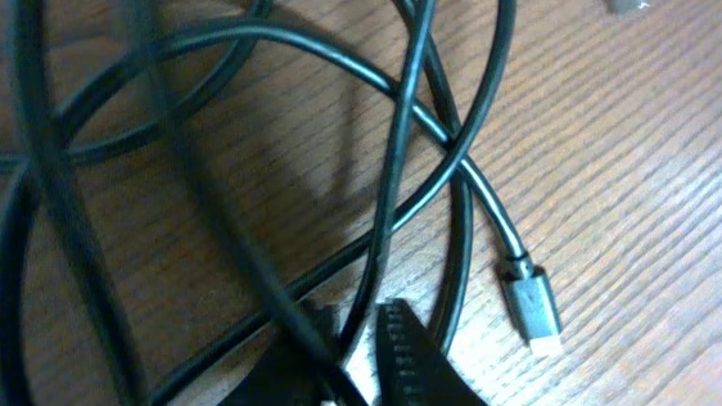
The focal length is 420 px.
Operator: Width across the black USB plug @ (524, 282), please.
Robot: About 1.2 cm
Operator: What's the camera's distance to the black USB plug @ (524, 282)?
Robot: About 11.8 cm
